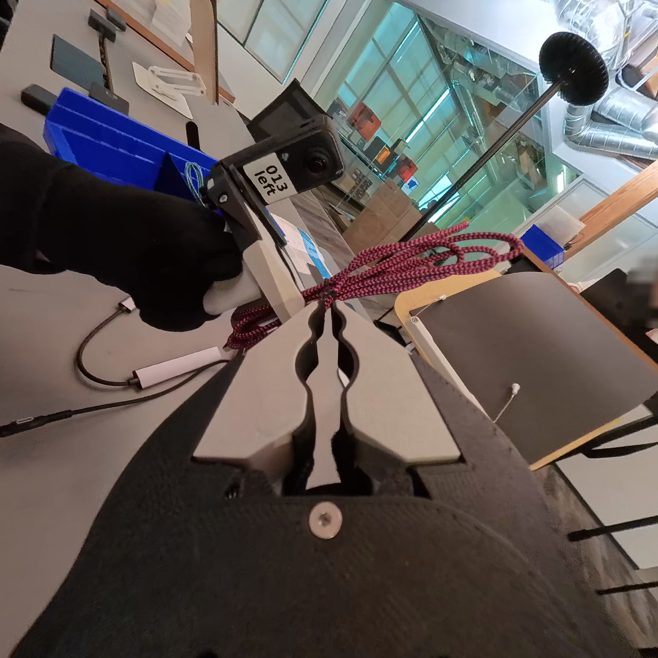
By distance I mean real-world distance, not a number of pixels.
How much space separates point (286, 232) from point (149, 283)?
673 mm

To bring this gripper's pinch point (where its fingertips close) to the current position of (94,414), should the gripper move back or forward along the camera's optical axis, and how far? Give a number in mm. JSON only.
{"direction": "forward", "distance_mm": 101}

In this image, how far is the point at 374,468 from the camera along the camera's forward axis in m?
0.071

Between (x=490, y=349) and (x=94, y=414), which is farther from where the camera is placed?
(x=490, y=349)

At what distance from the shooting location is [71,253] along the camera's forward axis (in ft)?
0.636

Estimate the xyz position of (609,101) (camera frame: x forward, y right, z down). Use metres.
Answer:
(2.535, 2.579, -2.088)

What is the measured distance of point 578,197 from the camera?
3.257 meters

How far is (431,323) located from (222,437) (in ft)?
1.568

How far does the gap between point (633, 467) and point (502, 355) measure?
4.387m

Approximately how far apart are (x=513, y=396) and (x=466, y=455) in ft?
1.469

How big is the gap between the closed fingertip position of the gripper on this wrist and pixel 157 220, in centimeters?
13.4

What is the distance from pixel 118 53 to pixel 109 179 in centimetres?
84.8

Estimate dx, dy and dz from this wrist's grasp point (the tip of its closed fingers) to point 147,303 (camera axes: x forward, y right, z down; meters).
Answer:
(0.048, -0.132, -0.004)

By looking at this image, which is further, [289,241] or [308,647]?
[289,241]

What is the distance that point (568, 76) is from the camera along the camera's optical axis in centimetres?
142.0

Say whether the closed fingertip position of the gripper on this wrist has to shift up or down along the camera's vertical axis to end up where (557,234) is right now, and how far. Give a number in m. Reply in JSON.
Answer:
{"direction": "up", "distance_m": 0.474}

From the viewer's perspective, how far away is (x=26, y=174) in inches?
6.96

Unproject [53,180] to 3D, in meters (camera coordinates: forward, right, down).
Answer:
(0.183, -0.183, -0.099)

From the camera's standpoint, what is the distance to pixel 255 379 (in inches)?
3.32

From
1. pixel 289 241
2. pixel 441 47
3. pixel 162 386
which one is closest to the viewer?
pixel 162 386

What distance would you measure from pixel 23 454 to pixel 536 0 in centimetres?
439.1

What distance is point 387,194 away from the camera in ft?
11.425

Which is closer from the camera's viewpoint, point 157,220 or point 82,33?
point 157,220

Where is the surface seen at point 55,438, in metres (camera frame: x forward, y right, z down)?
(0.226, -0.224, 0.090)

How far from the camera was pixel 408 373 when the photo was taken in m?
0.087

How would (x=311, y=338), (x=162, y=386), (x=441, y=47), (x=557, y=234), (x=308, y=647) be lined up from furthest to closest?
(x=441, y=47)
(x=557, y=234)
(x=162, y=386)
(x=311, y=338)
(x=308, y=647)

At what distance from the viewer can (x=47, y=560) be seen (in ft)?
0.611
